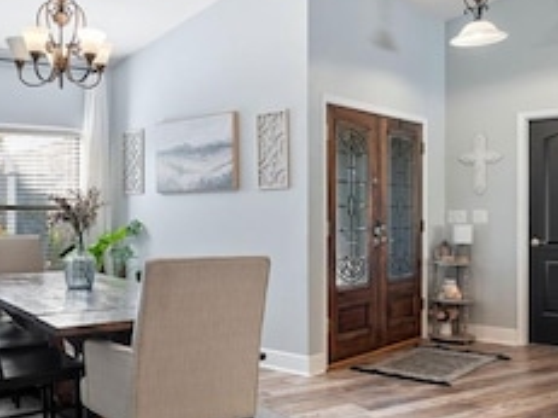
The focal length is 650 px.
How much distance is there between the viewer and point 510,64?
242 inches

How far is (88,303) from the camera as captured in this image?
10.1 feet

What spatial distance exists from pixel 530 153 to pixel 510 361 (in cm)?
188

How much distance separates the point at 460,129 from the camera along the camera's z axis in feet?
21.0

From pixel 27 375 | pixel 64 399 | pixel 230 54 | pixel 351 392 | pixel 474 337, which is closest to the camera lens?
pixel 27 375

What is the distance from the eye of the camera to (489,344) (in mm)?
6083

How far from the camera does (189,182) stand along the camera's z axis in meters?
5.50

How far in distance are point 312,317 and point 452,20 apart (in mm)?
3374

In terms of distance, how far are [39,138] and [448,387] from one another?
4.28 m

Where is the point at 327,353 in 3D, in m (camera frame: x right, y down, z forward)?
(0.33, 1.07, 4.90)

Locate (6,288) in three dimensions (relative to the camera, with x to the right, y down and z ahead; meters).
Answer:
(-1.59, 0.46, 3.59)

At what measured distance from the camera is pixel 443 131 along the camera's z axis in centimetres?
646

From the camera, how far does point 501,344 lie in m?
6.08

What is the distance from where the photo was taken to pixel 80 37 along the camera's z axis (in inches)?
130

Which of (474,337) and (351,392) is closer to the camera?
(351,392)

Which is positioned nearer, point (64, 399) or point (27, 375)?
point (27, 375)

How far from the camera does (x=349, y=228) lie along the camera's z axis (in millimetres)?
5219

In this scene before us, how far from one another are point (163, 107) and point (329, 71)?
5.59 feet

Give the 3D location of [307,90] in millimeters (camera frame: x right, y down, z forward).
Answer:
(179, -847, 4708)

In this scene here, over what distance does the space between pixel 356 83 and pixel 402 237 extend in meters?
1.49

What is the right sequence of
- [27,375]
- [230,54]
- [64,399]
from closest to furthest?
1. [27,375]
2. [64,399]
3. [230,54]

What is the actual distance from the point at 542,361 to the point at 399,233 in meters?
1.49

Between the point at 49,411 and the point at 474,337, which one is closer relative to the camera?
the point at 49,411
